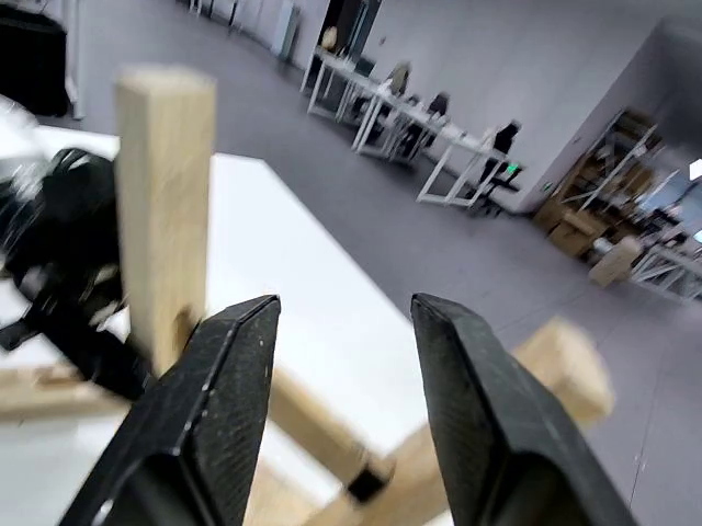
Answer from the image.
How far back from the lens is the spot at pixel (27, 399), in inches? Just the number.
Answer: 9.1
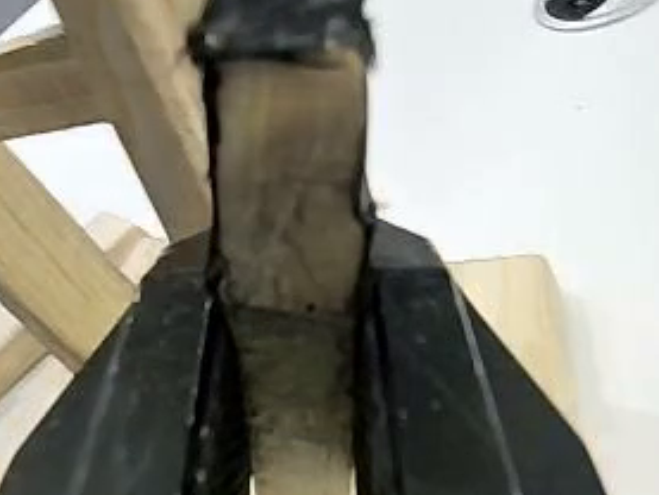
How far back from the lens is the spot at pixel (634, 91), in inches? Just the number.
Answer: 10.7
